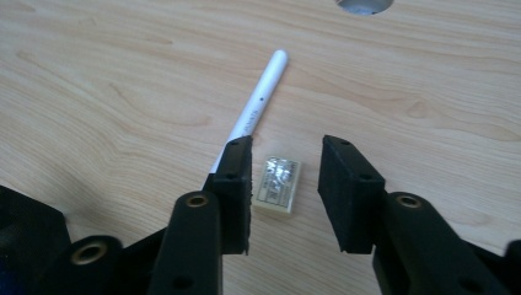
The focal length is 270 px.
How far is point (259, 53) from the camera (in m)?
0.217
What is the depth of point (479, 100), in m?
0.175
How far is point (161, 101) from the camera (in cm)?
20.5
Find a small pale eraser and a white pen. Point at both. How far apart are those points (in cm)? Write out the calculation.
Small pale eraser: pixel (278, 183), depth ~ 15.1 cm
White pen: pixel (258, 107), depth ~ 18.0 cm
Offset in the image plane ~ 4.9 cm
Depth offset = 18.0 - 15.1 = 2.9 cm
Distance = sqrt(offset in the image plane**2 + depth offset**2) = sqrt(4.9**2 + 2.9**2) = 5.7 cm
